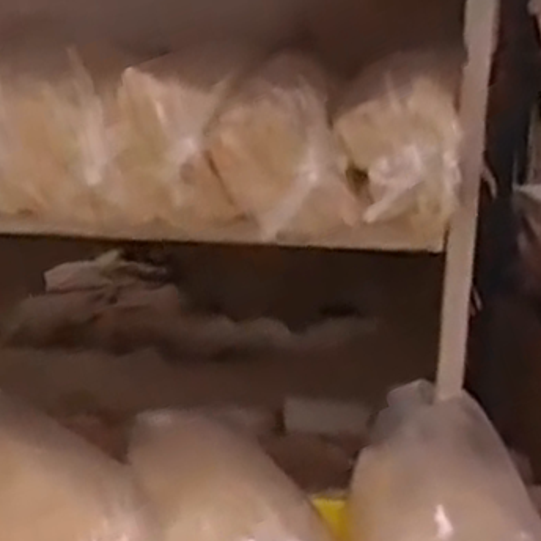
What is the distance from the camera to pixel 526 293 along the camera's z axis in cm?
155.4

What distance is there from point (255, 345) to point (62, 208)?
636mm

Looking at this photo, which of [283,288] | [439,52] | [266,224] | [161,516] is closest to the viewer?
[161,516]

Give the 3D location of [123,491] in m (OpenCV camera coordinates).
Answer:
(-0.117, 0.175, 0.855)

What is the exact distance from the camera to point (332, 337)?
160.0cm

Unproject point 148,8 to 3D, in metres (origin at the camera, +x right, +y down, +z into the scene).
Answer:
(-0.166, -0.354, 1.533)

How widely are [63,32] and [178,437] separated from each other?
0.760m

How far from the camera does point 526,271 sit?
4.993ft

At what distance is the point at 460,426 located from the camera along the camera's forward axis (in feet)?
3.228

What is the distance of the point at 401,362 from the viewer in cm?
157.3

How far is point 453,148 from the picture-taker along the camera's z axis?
1.013m

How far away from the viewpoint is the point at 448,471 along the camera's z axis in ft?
2.980

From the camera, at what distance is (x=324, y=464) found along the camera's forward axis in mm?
1494

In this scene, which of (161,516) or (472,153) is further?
(472,153)

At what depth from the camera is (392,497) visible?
0.933 metres

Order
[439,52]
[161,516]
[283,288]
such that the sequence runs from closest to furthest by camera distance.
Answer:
[161,516]
[439,52]
[283,288]

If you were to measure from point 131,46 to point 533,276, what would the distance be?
2.101 ft

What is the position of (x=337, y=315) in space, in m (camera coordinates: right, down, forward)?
(0.098, 0.067, 1.606)

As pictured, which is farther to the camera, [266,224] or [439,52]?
[439,52]

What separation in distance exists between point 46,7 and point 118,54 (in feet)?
0.378

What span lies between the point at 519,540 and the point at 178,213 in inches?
16.89

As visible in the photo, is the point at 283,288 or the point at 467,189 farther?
the point at 283,288

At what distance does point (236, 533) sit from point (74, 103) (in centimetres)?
41.3
